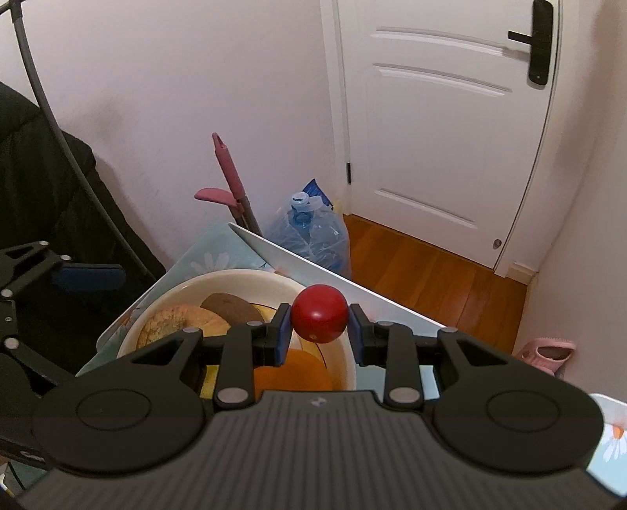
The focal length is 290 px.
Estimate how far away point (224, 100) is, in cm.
72.3
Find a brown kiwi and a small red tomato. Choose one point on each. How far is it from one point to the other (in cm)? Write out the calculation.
Brown kiwi: at (236, 310), depth ≈ 22.0 cm
Small red tomato: at (321, 308), depth ≈ 13.0 cm
Gap in the image plane ≈ 7.0 cm
Depth gap = 22.0 − 13.0 = 9.0 cm
Total distance = √(gap in the image plane² + depth gap²) = √(7.0² + 9.0²) = 11.4 cm
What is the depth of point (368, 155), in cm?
118.6
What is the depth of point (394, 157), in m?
1.120
